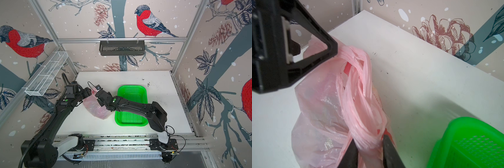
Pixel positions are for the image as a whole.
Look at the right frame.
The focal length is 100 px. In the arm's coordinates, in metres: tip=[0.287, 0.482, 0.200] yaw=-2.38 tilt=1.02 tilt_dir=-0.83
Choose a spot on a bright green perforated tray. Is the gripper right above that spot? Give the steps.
Bright green perforated tray: at (474, 148)
Where the gripper would land: (368, 145)
Gap right in the image: about 0.248 m
Gap up in the image: about -0.005 m
Image right, in the arm's axes = (cos(yaw), sin(yaw)) = (cos(-2.38), sin(-2.38)) = (-0.724, -0.690)
Image up, in the arm's axes = (-sin(yaw), cos(yaw)) = (0.690, -0.724)
Move = gap right * image right + gap up * image up = 0.248 * (-0.724, -0.690) + (-0.005) * (0.690, -0.724) = (-0.183, -0.167) m
Target = tip + move = (0.287, 0.482) + (-0.183, -0.167) = (0.104, 0.315) m
Distance to move = sqrt((-0.183)^2 + (-0.167)^2) = 0.248 m
Lined up (within 0.02 m)? 0.248 >= 0.02, so no
